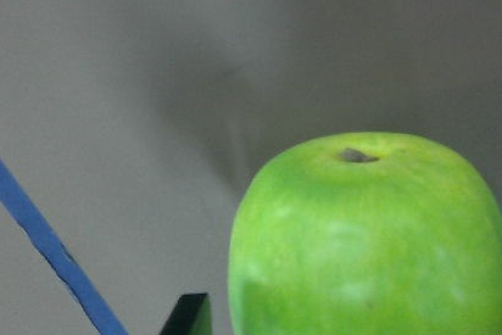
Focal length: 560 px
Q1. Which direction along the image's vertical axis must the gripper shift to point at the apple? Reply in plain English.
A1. Needs to go up.

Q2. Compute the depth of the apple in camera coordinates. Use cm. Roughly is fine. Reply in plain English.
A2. Estimated at 14 cm.

